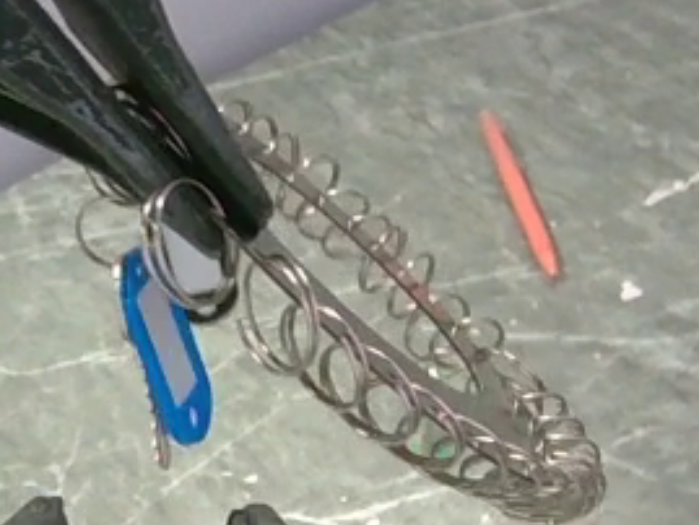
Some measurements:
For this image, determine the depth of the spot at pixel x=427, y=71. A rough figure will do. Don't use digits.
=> seven hundred nineteen millimetres
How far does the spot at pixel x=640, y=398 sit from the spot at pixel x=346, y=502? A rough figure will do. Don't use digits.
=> one hundred fifty-one millimetres
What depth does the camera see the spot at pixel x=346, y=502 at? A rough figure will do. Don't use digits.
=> four hundred ninety-six millimetres
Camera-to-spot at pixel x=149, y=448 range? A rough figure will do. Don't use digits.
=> five hundred thirty-one millimetres
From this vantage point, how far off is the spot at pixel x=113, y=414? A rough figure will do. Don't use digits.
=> five hundred fifty millimetres
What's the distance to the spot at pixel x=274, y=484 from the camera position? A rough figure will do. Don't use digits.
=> five hundred eight millimetres
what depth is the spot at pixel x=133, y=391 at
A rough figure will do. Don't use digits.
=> five hundred sixty millimetres
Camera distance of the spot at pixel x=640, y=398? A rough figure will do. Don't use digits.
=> five hundred nineteen millimetres
